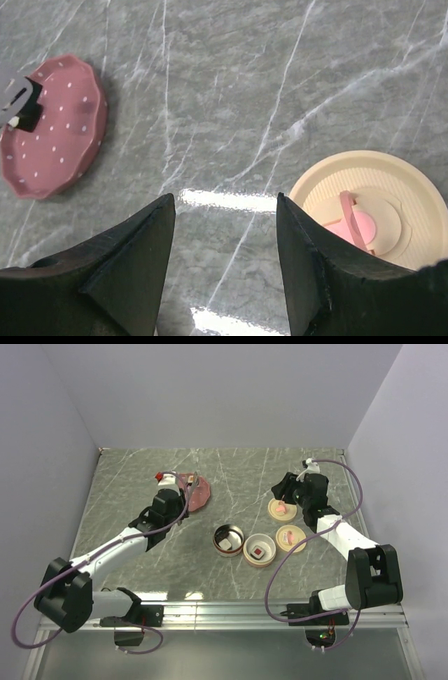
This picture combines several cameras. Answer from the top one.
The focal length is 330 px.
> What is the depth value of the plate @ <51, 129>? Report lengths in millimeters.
~448 millimeters
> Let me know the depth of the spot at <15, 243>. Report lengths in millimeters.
~452 millimeters
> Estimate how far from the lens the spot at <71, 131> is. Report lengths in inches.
~16.9 inches
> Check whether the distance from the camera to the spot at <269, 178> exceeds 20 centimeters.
Yes
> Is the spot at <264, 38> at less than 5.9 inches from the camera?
No
